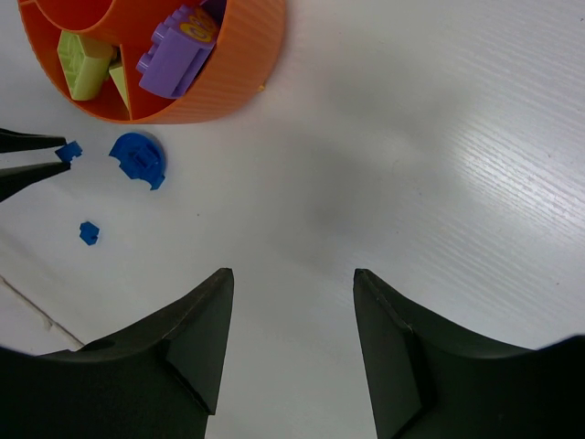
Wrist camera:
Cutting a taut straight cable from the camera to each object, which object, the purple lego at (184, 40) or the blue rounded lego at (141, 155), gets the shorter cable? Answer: the purple lego
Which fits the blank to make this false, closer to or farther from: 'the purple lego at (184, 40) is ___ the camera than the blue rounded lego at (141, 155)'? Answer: farther from
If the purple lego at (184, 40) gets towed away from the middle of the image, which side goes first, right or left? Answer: left
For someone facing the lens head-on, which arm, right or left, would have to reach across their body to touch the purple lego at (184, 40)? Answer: left
